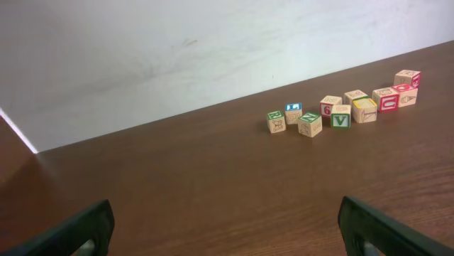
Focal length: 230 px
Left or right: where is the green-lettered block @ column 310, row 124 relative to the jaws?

It's right for the green-lettered block @ column 310, row 124.

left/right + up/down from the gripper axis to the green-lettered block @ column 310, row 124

Shift 0.141 meters to the right and 0.093 meters down.

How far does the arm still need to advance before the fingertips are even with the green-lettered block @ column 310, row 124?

Approx. 0.284 meters.

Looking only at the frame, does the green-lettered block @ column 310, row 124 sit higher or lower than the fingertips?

In the frame, the green-lettered block @ column 310, row 124 appears higher than the fingertips.

